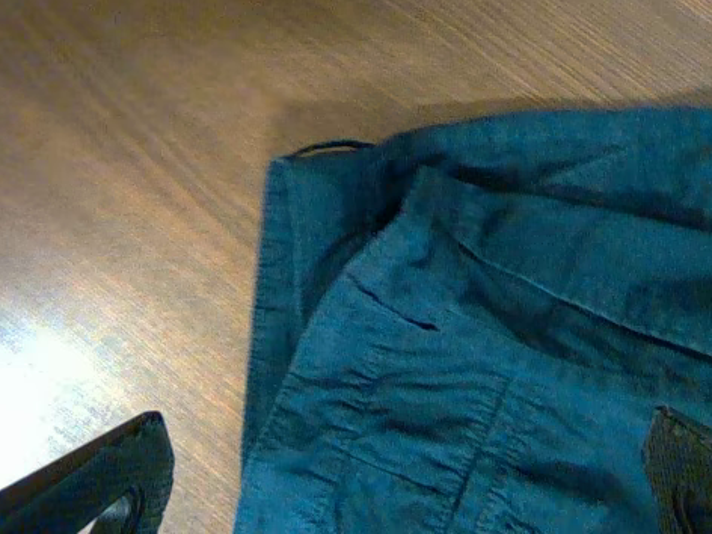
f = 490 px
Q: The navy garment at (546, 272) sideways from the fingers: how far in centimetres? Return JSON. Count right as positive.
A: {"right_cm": 7.6}
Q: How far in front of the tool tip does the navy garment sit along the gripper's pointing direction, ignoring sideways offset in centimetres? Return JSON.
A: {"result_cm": 17.2}
